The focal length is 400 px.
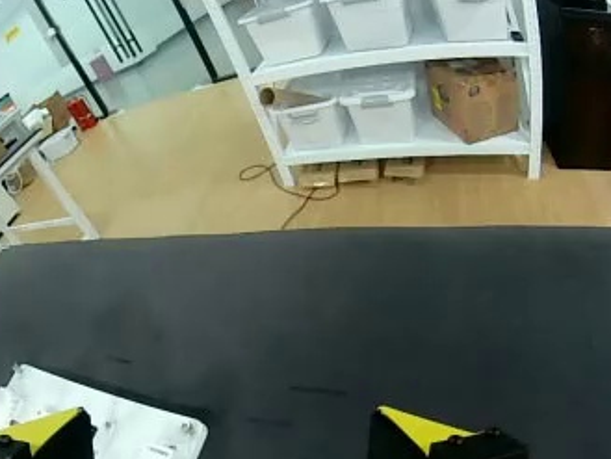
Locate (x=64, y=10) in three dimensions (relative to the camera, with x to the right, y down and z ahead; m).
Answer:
(-2.061, -2.108, 2.681)

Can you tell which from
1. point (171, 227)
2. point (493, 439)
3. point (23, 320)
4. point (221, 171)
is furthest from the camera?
point (221, 171)

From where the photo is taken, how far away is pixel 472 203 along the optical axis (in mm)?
1374

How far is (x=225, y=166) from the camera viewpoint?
2.04 metres

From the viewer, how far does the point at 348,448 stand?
240 mm

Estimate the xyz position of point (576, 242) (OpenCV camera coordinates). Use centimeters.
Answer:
(25.6, 0.3, 30.6)

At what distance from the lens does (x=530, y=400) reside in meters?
0.22

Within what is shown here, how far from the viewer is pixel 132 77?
124.68 inches

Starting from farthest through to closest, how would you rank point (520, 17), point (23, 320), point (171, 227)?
point (171, 227) → point (520, 17) → point (23, 320)

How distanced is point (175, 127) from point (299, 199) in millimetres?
1513

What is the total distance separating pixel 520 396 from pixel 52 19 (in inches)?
160.79

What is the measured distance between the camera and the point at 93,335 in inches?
15.69

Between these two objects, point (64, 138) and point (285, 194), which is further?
point (64, 138)

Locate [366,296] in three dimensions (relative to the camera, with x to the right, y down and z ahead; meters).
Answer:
(0.054, 0.057, 0.336)

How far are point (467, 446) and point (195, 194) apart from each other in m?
1.95

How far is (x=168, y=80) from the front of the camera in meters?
3.17

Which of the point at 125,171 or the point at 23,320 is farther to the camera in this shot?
the point at 125,171

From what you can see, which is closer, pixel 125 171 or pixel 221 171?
pixel 221 171

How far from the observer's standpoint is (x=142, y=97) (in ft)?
10.82

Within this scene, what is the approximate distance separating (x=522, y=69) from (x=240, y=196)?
1.33 meters

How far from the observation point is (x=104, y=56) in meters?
3.02

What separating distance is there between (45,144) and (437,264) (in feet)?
12.22

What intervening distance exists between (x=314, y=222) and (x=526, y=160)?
945 mm
